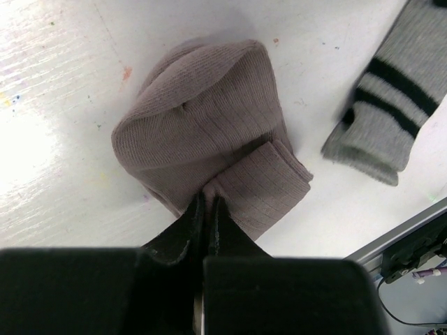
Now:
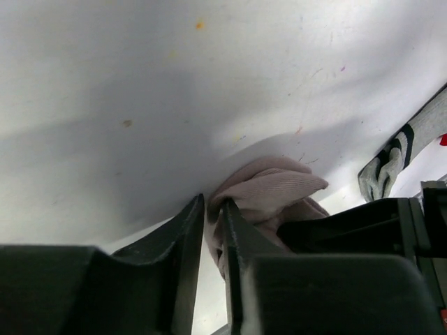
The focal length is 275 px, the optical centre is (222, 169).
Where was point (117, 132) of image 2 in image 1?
out of view
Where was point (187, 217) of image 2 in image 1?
on the gripper
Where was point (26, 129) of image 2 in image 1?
out of view
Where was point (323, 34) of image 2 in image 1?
out of view
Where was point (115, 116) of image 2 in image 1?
out of view
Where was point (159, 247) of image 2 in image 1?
on the gripper
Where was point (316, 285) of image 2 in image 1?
on the gripper
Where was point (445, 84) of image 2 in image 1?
out of view
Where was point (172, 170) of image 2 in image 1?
out of view
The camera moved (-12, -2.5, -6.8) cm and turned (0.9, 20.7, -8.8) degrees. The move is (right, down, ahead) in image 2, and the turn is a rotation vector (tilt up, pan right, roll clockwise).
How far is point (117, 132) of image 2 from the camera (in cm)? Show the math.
Same point in image 1: out of view, so can't triangulate
Depth by eye: about 10.0 cm
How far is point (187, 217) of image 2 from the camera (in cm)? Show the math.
Same point in image 1: it moves with the camera, so can't triangulate
Depth by eye: about 10.9 cm
